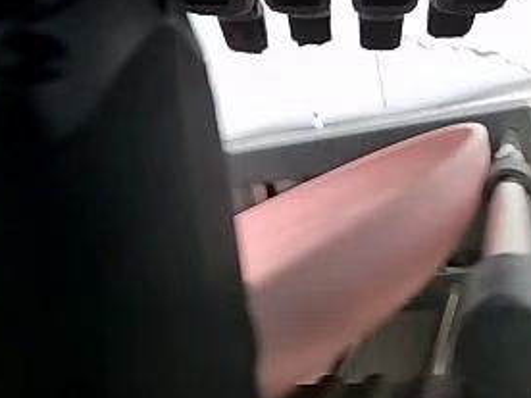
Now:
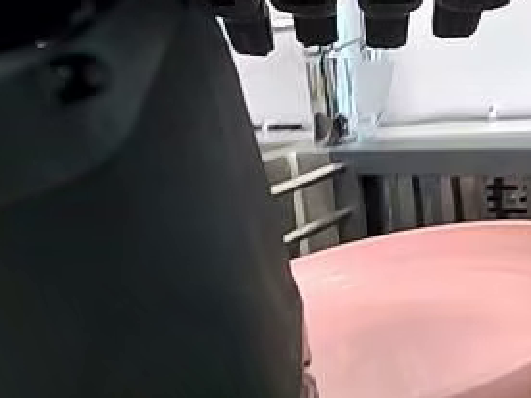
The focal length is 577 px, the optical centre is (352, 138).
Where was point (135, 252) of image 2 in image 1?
on the gripper
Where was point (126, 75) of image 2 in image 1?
on the gripper
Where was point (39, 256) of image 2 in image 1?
on the gripper
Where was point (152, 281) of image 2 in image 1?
on the gripper
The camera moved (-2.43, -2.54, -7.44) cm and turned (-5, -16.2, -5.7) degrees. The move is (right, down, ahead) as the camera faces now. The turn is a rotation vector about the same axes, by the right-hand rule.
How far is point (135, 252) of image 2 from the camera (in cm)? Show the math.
Match in image 1: it moves with the camera, so can't triangulate
Depth by eye: about 5.4 cm
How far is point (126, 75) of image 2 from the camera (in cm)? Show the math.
Match in image 1: it moves with the camera, so can't triangulate
Depth by eye: about 5.2 cm
